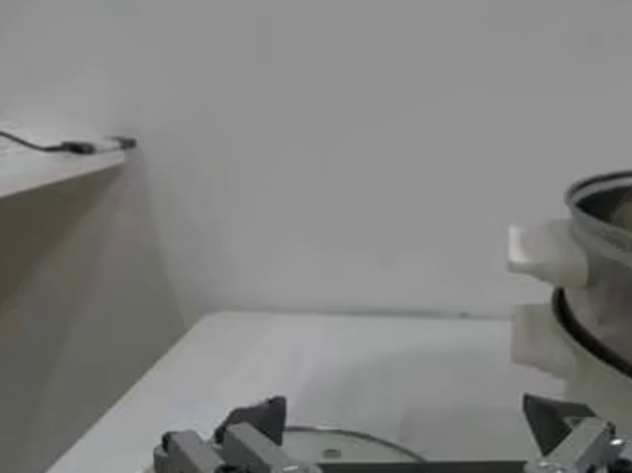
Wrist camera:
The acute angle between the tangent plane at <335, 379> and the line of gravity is 90°.
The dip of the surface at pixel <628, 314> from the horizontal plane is 86°.
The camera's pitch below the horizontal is 16°.
